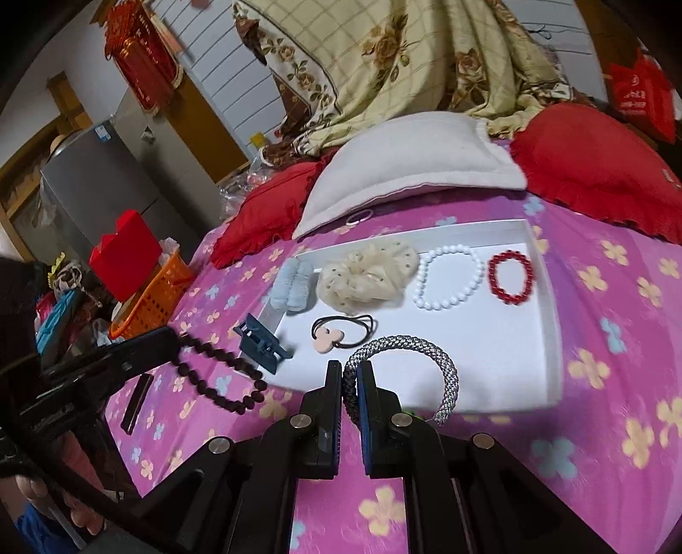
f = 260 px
<question>Depth reading at the white tray at <550, 324>? Roughly is fine.</question>
<answer>About 17cm.</answer>
<question>Tell me the distance between the white tray at <550, 324> and the spot at pixel <483, 290>. Roughly is fine.</question>
<answer>About 9cm.</answer>
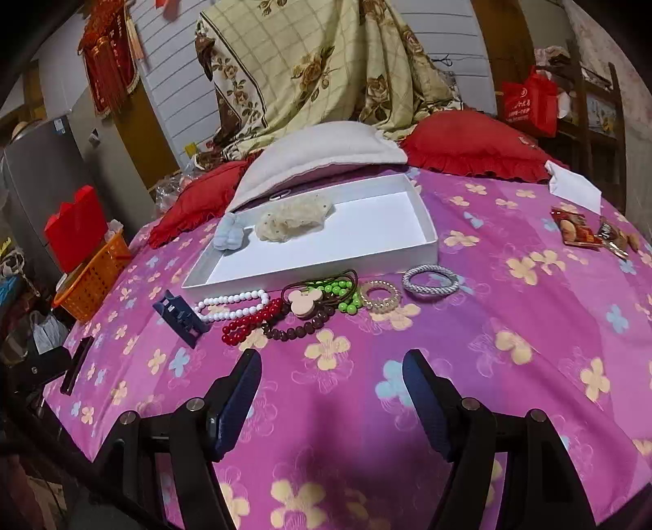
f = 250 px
<question>Depth reading at the pink flowered bed cover at <509, 310>? Roughly is fine.</question>
<answer>About 18cm.</answer>
<question>Tell me the distance between the spot at pixel <235, 146> and the pink flowered bed cover at <509, 310>. Roughly is fine.</question>
<answer>About 109cm.</answer>
